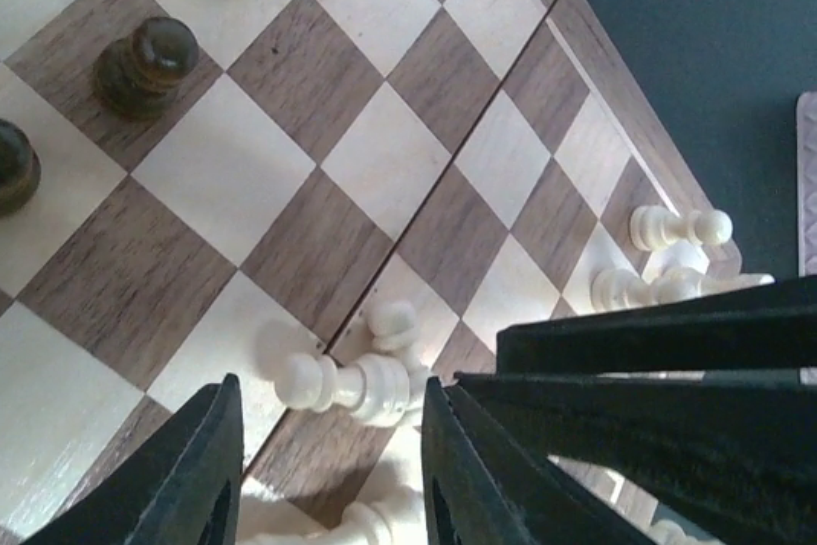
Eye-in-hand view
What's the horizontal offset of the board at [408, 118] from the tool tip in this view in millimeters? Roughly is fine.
Right 18 millimetres.

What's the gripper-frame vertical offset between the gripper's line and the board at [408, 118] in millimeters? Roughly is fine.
Up 26 millimetres.

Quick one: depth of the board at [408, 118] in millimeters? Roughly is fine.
154 millimetres.

